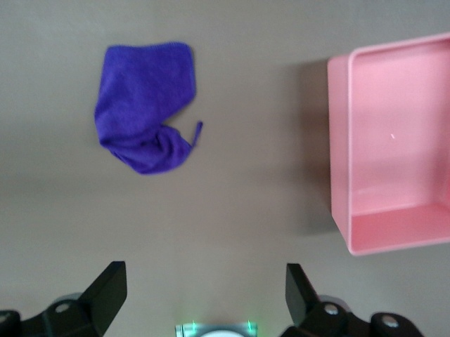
**Could you tell me how far to the left or right the pink bin at (389, 89) is from the fingers? Roughly is fine. Write numbers in words.**
right two hundred eighty-seven millimetres

**From the tips of the fingers, how far forward along the approach axis is the pink bin at (389, 89)? Roughly is fine. Write numbers in words.**
three hundred seven millimetres

**In the gripper's frame of reference, is the pink bin at (389, 89) up or down from the jaws' axis, and how much? Roughly is fine. Write numbers in words.**
up one hundred sixty millimetres

